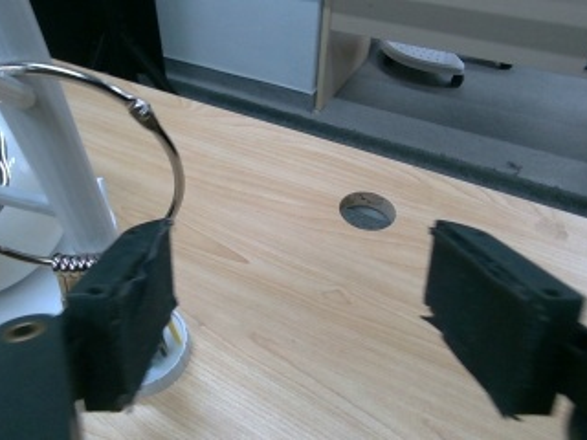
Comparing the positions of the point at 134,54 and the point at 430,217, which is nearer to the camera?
the point at 430,217

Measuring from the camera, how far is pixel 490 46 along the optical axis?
125.8 centimetres

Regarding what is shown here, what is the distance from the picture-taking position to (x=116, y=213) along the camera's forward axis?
34.7cm

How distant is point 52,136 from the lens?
4.99 inches

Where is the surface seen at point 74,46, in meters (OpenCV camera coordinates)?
(-0.811, -0.643, 1.412)

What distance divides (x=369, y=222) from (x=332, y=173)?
7.1cm

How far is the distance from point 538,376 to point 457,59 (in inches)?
79.06

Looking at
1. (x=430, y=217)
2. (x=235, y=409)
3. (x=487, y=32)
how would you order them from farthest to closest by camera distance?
(x=487, y=32), (x=430, y=217), (x=235, y=409)

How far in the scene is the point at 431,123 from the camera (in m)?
1.606

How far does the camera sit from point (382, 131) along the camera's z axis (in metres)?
1.557

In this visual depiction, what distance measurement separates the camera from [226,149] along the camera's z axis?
421 millimetres

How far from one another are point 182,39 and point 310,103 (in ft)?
2.027

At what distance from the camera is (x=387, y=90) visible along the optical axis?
1786 mm

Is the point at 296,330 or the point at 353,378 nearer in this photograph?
the point at 353,378

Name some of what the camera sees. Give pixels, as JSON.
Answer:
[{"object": "shiny metal ring", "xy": [175, 165]}]

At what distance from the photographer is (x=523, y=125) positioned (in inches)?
64.16

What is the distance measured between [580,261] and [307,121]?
1.340m

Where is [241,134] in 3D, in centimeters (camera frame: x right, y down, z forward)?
(-5.9, -9.5, 44.1)
